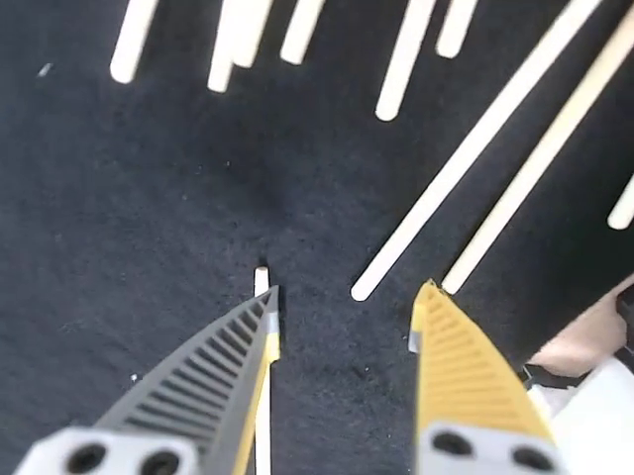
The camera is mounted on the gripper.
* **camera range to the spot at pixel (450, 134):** 13.4 centimeters
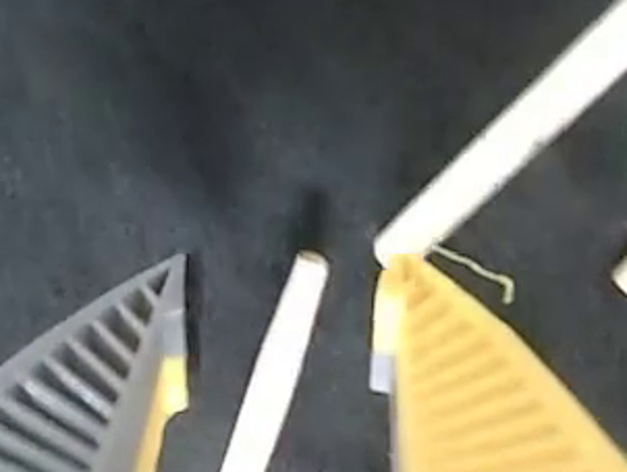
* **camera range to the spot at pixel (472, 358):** 11.1 centimeters
